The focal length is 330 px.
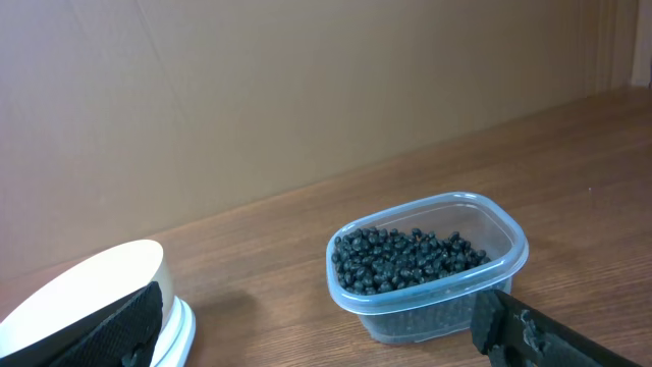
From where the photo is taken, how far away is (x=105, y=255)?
40.0cm

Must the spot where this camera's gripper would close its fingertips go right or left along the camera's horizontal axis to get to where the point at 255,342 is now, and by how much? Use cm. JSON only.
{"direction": "left", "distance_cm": 7.0}

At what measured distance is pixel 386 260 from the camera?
293 mm

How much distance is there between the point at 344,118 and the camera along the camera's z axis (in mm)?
593

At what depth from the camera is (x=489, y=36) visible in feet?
1.761

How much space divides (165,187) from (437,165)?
1.667 feet

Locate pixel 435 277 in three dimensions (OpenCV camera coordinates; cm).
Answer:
(9.2, 7.8, 26.8)

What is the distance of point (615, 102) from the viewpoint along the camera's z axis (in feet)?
1.775

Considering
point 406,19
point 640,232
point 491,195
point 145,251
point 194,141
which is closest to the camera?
point 640,232

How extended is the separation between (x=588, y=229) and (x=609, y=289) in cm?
7.8

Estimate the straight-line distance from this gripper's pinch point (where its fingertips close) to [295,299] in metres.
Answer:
0.303

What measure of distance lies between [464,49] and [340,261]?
0.440 m

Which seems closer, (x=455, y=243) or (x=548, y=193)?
(x=455, y=243)

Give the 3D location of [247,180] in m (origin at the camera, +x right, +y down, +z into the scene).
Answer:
(-0.147, -0.003, 0.643)

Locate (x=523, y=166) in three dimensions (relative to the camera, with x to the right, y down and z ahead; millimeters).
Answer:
(284, -23, 465)

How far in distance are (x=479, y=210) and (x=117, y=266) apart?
16.35 inches

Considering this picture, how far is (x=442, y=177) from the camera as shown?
508 millimetres

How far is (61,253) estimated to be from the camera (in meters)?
0.707

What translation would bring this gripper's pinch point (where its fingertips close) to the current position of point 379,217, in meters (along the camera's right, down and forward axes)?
(0.058, 0.001, 0.242)

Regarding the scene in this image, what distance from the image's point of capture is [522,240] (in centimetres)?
24.6

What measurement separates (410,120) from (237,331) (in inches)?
17.39

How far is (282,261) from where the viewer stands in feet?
1.485

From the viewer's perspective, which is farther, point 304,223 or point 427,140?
point 427,140

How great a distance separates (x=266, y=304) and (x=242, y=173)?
0.308 metres

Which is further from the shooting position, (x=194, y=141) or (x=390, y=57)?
(x=194, y=141)

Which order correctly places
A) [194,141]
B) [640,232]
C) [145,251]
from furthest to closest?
[194,141], [145,251], [640,232]

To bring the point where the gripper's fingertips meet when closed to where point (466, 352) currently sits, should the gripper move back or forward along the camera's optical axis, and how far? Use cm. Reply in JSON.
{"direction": "forward", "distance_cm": 16.7}
